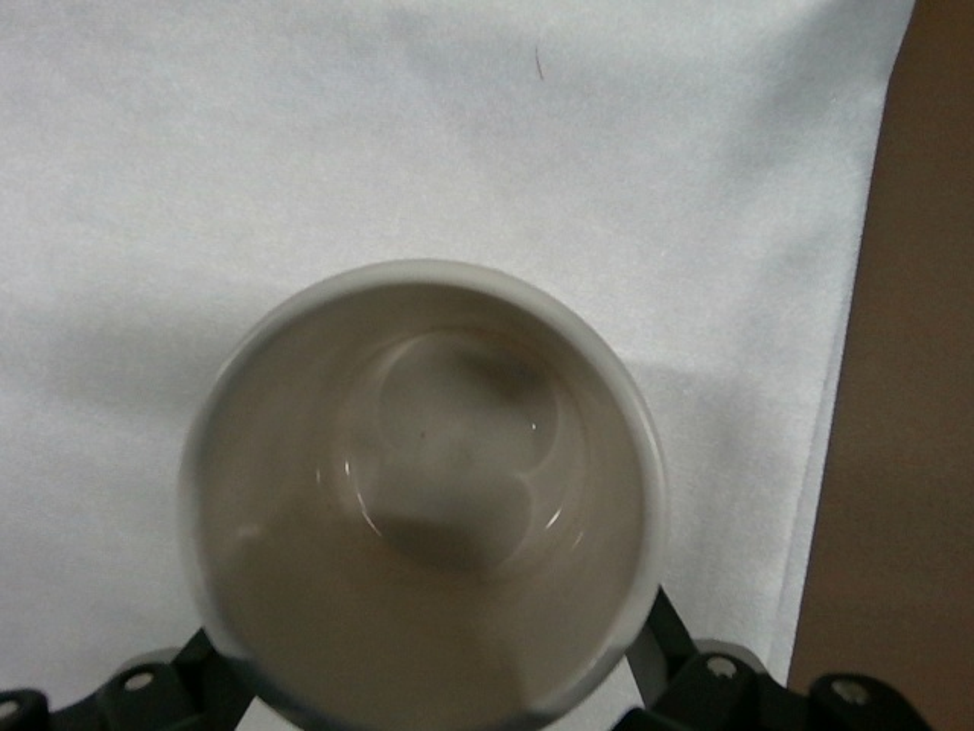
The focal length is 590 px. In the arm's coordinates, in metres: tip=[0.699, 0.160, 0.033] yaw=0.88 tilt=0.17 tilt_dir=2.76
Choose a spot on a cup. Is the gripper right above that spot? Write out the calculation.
Cup: pixel (423, 501)
Where the gripper would land: (460, 558)
Offset right in the image ≈ -0.011 m
Offset up in the image ≈ 0.018 m
Image right, in the arm's axes = (cos(yaw), sin(yaw)) = (cos(0.88), sin(0.88)) = (0.637, 0.771)
Image up, in the arm's axes = (-sin(yaw), cos(yaw)) = (-0.771, 0.637)
Move = offset right × image right + offset up × image up = -0.011 × (0.637, 0.771) + 0.018 × (-0.771, 0.637) = (-0.021, 0.003) m
Goal = tip + move = (0.699, 0.160) + (-0.021, 0.003) = (0.678, 0.163) m
Length of the move = √((-0.021)² + 0.003²) = 0.021 m
Lined up (within 0.02 m)? 0.021 ≥ 0.02, so no
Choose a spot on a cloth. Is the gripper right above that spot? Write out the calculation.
Cloth: pixel (655, 160)
Where the gripper would land: (460, 558)
Offset right in the image ≈ 0.066 m
Offset up in the image ≈ 0.127 m
Image right, in the arm's axes = (cos(yaw), sin(yaw)) = (cos(0.88), sin(0.88)) = (0.637, 0.771)
Image up, in the arm's axes = (-sin(yaw), cos(yaw)) = (-0.771, 0.637)
Move = offset right × image right + offset up × image up = 0.066 × (0.637, 0.771) + 0.127 × (-0.771, 0.637) = (-0.056, 0.132) m
Goal = tip + move = (0.699, 0.160) + (-0.056, 0.132) = (0.643, 0.292) m
Length of the move = √((-0.056)² + 0.132²) = 0.143 m
Lined up (within 0.02 m)? 0.143 ≥ 0.02, so no
